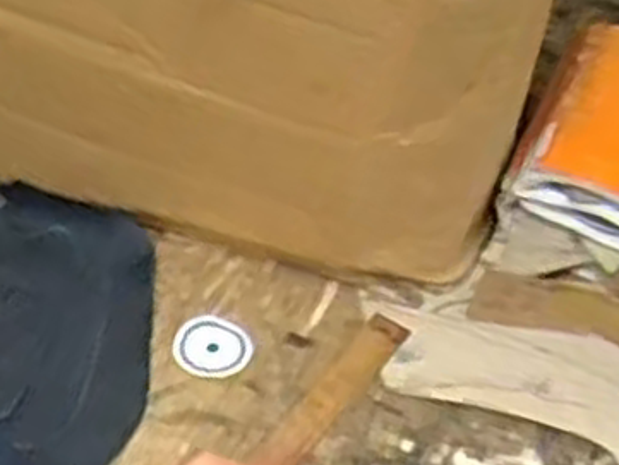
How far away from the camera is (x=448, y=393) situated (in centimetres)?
59.9

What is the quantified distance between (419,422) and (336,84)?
169 mm

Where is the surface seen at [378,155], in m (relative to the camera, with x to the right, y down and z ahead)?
(0.033, -0.037, 0.578)

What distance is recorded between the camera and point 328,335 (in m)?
0.63

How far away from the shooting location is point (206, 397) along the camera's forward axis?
1.946 feet

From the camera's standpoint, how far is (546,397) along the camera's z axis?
600mm

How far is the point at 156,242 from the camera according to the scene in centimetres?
67.1

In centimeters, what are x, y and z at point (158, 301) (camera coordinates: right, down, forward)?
(-8.2, 3.7, 64.1)

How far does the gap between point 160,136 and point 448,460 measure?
0.21 meters

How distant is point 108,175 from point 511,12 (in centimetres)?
23.3

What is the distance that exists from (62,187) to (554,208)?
0.900ft

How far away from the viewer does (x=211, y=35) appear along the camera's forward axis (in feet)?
1.81

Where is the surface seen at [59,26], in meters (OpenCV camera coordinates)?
(-0.123, -0.101, 0.579)

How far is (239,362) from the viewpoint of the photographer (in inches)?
24.11

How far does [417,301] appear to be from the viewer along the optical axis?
0.66m

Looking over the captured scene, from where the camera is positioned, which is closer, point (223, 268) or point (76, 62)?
point (76, 62)

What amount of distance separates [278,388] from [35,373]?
0.12 metres

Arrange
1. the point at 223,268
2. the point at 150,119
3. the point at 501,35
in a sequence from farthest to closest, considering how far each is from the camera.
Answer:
the point at 223,268
the point at 150,119
the point at 501,35

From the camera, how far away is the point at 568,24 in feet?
2.95

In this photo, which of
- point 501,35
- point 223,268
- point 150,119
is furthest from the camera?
point 223,268

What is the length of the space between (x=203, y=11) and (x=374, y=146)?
10.5 cm

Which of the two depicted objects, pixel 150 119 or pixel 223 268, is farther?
pixel 223 268

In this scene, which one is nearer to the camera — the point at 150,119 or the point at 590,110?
the point at 150,119
